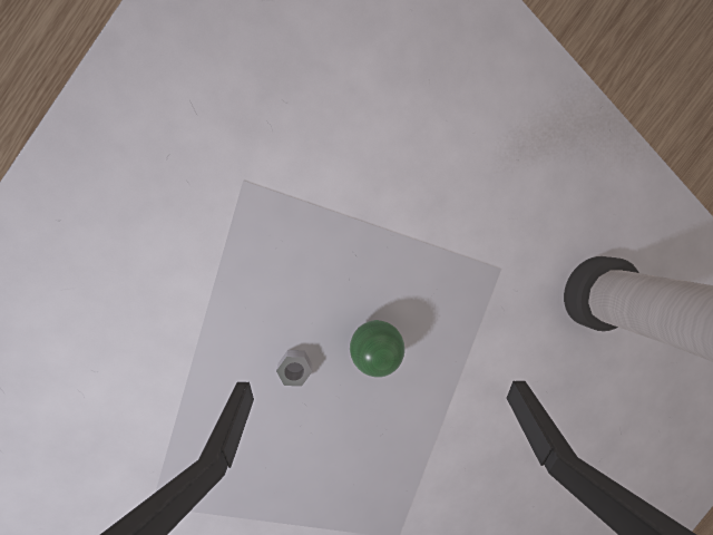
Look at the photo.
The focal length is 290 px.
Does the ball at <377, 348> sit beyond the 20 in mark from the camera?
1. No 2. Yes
1
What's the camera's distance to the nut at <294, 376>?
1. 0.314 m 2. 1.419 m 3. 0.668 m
1
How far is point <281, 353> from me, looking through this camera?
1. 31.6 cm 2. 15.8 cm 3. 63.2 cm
1
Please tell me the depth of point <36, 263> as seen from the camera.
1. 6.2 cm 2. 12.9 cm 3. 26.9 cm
3
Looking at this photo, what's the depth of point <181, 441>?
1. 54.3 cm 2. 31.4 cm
2
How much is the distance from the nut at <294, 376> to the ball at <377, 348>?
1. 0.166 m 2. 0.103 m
2
